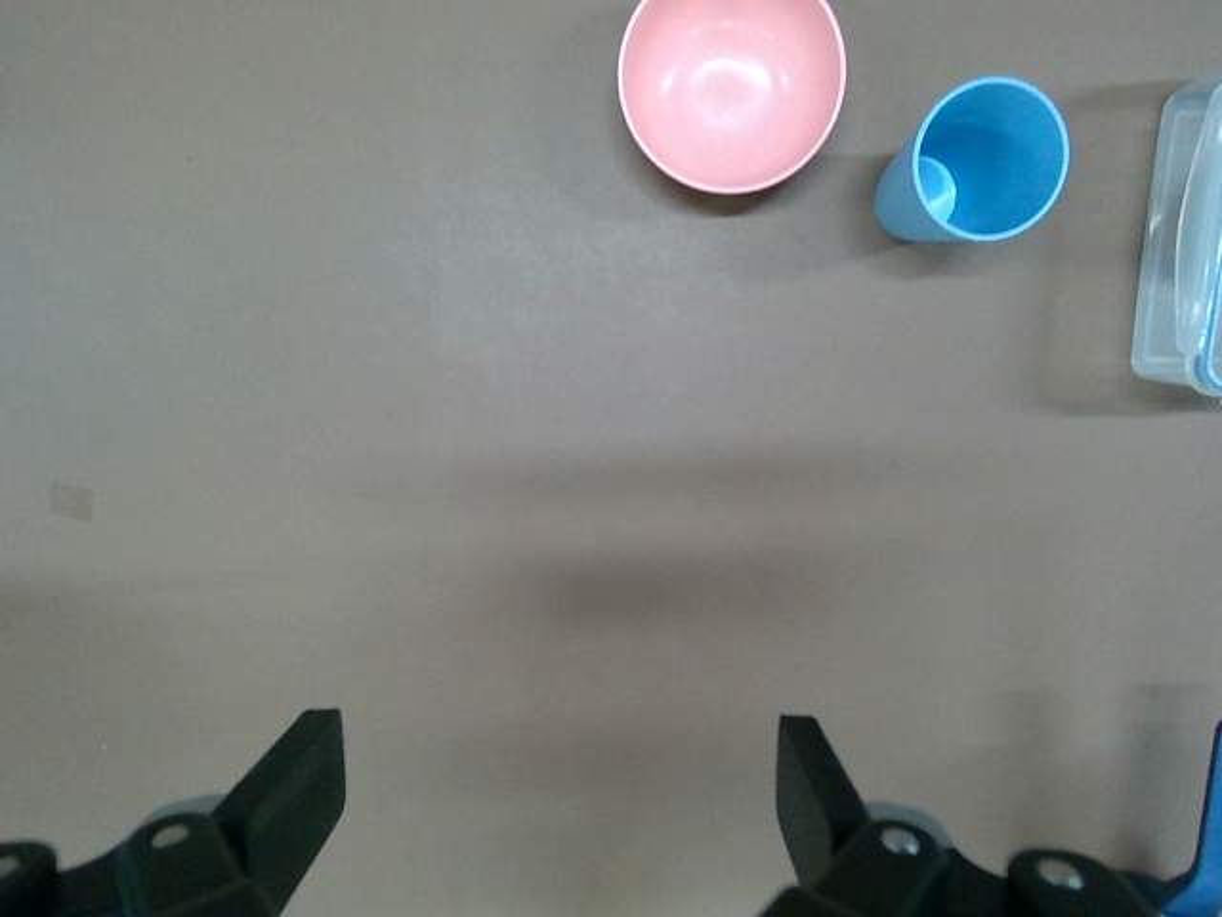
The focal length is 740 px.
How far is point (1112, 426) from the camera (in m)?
0.523
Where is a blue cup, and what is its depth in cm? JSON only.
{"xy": [978, 176], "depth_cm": 46.7}
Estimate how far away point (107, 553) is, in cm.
54.5
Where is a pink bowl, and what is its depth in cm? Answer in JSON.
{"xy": [732, 85], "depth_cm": 47.9}
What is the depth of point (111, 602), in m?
0.551
